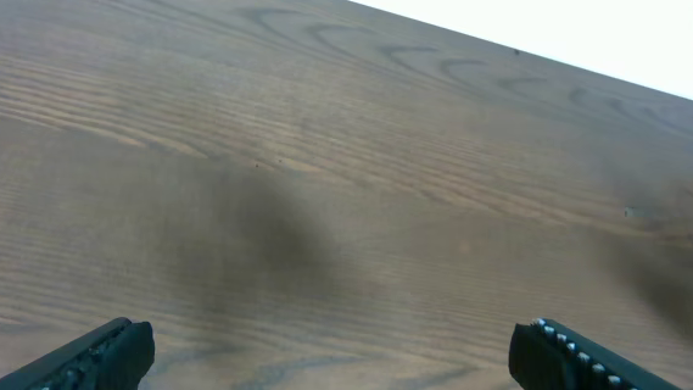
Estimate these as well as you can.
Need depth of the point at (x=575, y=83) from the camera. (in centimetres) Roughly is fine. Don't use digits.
Sixty-nine centimetres
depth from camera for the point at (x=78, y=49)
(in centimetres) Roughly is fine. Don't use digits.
Forty-three centimetres
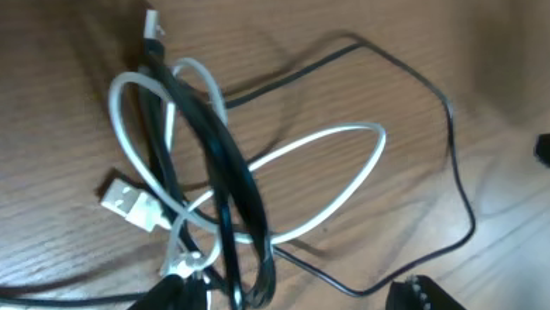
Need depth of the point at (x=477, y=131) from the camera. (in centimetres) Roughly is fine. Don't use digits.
Thirty-five centimetres
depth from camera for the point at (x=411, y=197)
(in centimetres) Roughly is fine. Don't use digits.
Thirty-one centimetres
